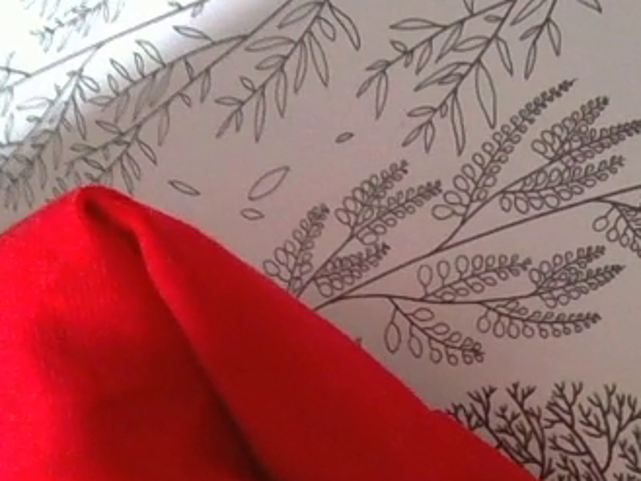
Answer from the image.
Q1. Please compare the spot at pixel (x=228, y=135) and the spot at pixel (x=484, y=45) and say which is nearer to the camera.
A1. It looks like the spot at pixel (x=484, y=45) is nearer.

Q2. I'd like to know which is nearer the camera: the spot at pixel (x=486, y=277) or the spot at pixel (x=221, y=269).
A2. I'd say the spot at pixel (x=221, y=269).

Q3. Please report how much more distance separates the camera from the spot at pixel (x=530, y=57) than from the spot at pixel (x=53, y=333).
A3. Estimated 0.023m.

Q4. Checking: how far is the spot at pixel (x=499, y=209) from my camera right now?
A4. Estimated at 0.116m.

